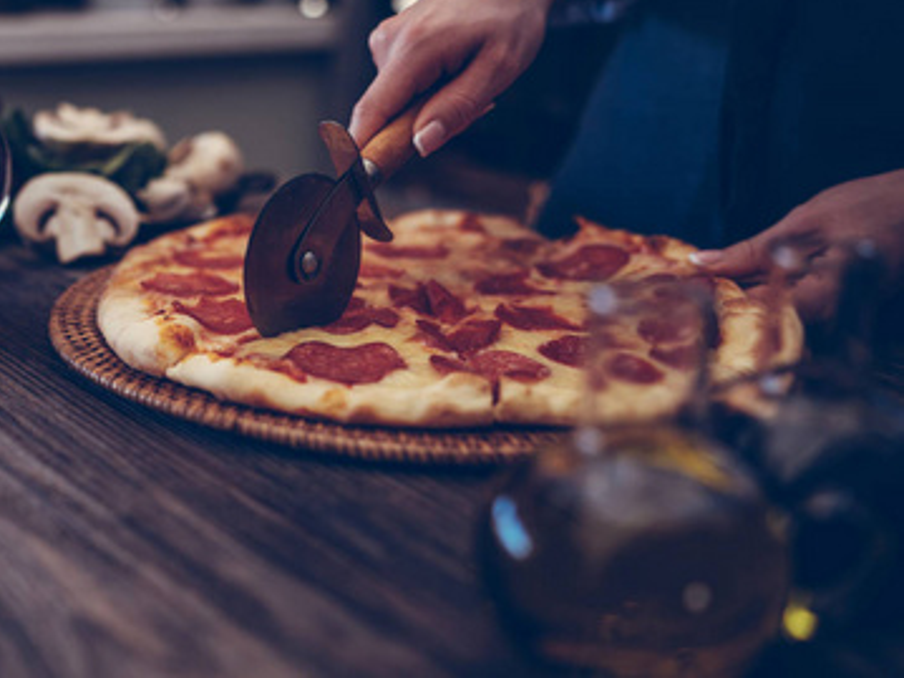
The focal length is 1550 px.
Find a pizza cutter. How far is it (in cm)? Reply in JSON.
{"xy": [321, 230], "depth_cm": 67.6}
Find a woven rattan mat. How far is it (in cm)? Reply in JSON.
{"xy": [268, 424], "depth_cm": 61.6}
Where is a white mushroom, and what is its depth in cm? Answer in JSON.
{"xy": [94, 129], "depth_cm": 92.4}
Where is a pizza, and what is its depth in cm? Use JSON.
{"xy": [452, 326], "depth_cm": 72.2}
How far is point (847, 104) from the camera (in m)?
0.813
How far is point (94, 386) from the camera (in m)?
0.668
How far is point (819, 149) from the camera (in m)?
0.822
